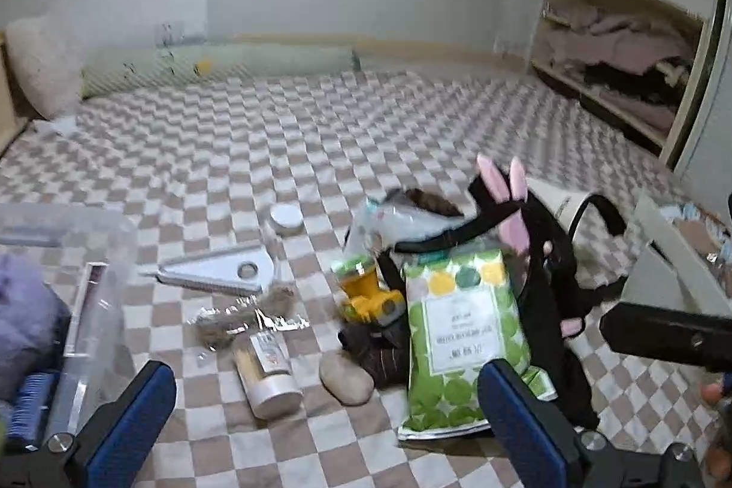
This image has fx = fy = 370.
With left and right reversed by mistake, which of the green pack or the bottle at pixel (269,376) would be picked as 'the one on the right'?
the bottle
To shift the view from the green pack toward the stone, should the camera pan left or right?
left
